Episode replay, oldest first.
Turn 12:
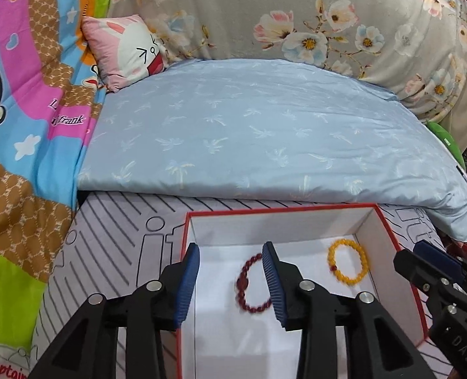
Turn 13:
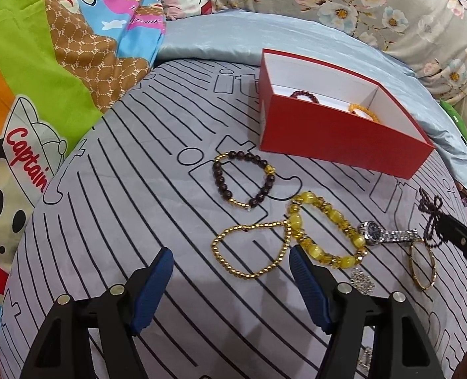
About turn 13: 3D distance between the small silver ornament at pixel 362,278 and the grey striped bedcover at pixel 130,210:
20.4 cm
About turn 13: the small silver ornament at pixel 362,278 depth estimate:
13.4 cm
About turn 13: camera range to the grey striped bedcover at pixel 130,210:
15.4 cm
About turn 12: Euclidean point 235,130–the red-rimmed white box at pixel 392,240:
31.1 cm
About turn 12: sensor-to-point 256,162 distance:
30.2 cm
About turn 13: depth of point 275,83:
30.6 cm
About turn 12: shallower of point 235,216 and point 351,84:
point 235,216
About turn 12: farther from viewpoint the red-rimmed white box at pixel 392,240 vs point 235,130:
point 235,130
